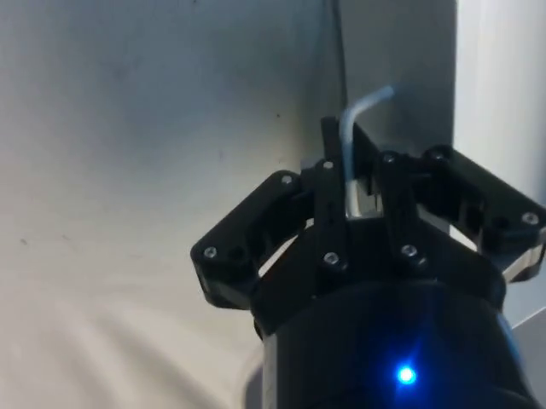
Query: Estimate how far from the lens the point at 55,144 is.
Result: 0.426 m
Query: How far off is the point at 48,320 from whoever took this picture?
Result: 0.493 m
Query: Ranking the point at 204,341 and the point at 176,235 by distance from the camera, which comes out farther?
Result: The point at 204,341
Query: Need to know the nearer one: the point at 51,106 or the point at 145,334.
Result: The point at 51,106
Query: please estimate depth for the point at 47,96
Result: 0.406 m
